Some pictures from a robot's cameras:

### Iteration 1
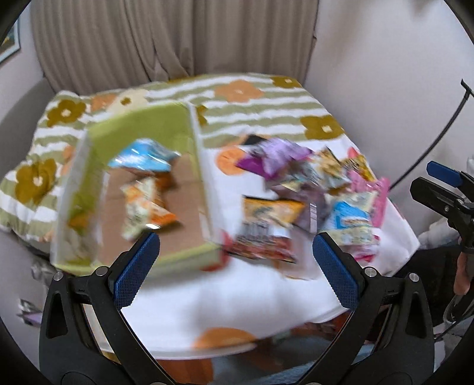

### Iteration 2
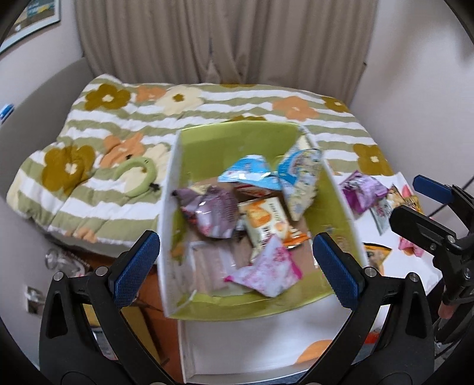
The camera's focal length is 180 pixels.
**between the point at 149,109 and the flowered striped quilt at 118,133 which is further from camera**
point at 149,109

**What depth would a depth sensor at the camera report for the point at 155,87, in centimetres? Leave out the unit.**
110.1

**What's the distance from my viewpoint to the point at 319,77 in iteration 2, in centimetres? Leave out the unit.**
126.8

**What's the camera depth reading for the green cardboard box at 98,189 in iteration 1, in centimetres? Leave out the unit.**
33.0

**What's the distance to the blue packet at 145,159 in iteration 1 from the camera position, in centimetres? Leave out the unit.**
29.7

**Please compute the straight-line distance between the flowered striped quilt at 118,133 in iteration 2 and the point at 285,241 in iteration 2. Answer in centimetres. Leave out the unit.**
89.5

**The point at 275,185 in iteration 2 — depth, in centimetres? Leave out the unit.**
30.8

